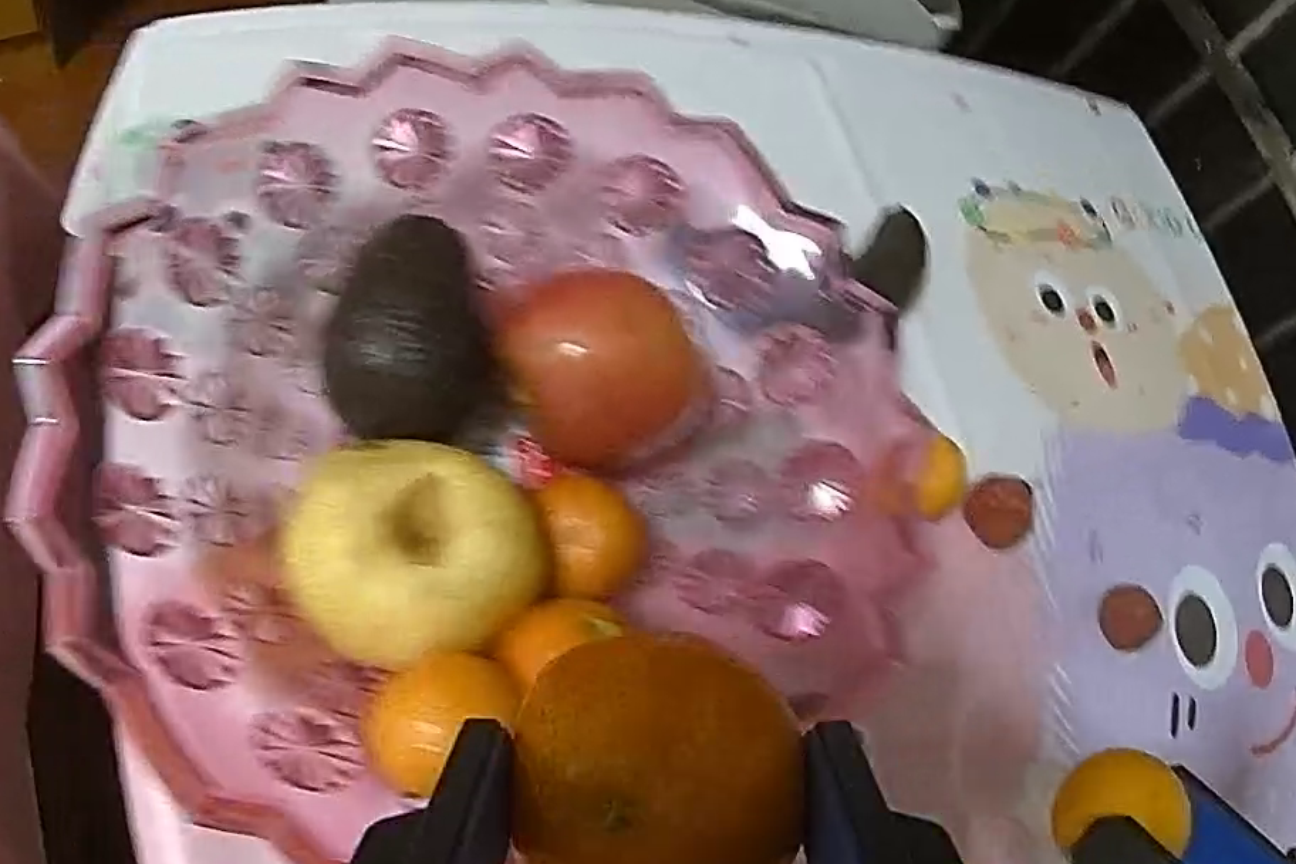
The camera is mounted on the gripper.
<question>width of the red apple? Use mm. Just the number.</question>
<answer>56</answer>
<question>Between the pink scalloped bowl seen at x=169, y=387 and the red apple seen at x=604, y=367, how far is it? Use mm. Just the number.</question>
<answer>136</answer>
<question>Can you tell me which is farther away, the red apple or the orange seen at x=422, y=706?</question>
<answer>red apple</answer>
